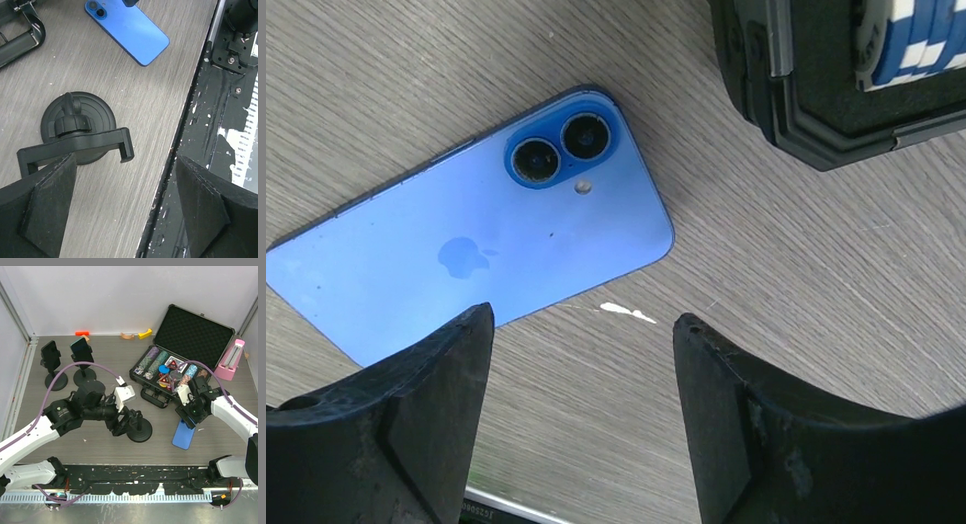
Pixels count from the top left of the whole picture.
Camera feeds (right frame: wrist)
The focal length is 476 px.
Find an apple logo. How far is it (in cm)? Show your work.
Position in the image: (457, 256)
Endpoints: (448, 241), (473, 272)
Apparent size = √((473 − 448)² + (272 − 241)²) = 40 px
True size ≈ 1.5 cm
Distance = focal length × true size / apparent size = 476 × 1.5 / 40 = 17.9 cm
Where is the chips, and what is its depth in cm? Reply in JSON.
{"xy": [939, 36], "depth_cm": 8.4}
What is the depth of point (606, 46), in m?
0.14
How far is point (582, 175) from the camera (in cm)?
16.1
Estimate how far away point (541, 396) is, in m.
0.23
